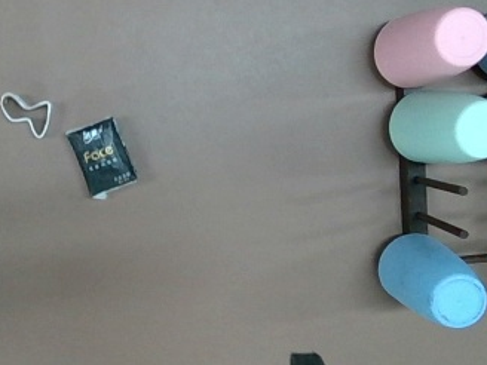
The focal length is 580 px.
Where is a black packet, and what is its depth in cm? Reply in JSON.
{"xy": [98, 146], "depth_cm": 60.8}
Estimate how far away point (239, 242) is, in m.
0.645
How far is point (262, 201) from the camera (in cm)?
64.0
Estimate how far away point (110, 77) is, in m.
0.625
